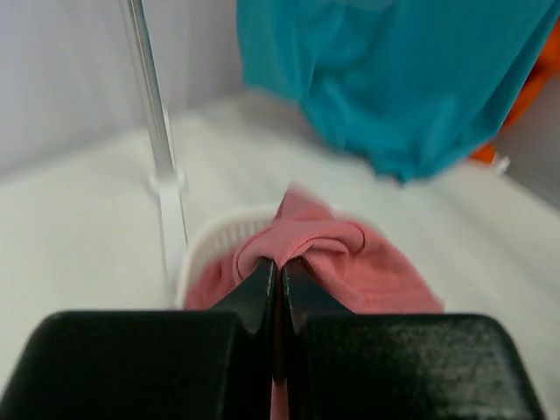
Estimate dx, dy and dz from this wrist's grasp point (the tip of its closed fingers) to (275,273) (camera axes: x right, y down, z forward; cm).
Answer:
(-0.1, 0.2, -3.8)

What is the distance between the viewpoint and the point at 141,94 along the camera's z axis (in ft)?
1.40

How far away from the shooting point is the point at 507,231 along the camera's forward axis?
53.4 cm

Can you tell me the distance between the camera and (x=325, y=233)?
0.450 feet

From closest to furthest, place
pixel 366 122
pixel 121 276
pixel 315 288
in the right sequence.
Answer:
pixel 315 288, pixel 121 276, pixel 366 122

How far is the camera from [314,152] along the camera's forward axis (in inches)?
25.82

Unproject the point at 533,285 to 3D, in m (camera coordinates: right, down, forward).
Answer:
(0.348, 0.102, 0.471)

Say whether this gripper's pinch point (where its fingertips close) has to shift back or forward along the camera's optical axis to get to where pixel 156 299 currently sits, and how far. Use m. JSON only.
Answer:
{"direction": "forward", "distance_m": 0.305}

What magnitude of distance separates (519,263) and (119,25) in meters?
0.71

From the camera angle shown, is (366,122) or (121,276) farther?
(366,122)

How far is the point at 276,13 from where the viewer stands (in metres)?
0.48

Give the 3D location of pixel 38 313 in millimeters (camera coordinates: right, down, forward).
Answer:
(-318, 132, 441)

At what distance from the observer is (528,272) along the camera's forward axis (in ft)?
1.59

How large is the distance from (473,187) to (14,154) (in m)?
0.78

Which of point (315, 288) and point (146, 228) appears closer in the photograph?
point (315, 288)

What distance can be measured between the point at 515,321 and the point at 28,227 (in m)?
0.72

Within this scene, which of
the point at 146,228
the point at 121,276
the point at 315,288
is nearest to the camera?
the point at 315,288

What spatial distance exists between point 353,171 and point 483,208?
0.736 feet

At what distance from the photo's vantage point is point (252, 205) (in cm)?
56.7

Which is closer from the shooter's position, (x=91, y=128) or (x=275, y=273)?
(x=275, y=273)

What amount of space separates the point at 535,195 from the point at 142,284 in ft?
2.17

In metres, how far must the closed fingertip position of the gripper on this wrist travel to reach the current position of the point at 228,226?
0.29

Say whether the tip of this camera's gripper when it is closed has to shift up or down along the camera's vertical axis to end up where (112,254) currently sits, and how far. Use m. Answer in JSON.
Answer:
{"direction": "down", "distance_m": 0.044}

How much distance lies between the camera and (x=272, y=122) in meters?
0.72

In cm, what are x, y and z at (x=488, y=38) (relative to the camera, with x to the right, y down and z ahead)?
(28.0, -23.6, 46.0)

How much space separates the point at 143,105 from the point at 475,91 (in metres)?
0.48

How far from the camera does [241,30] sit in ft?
1.63
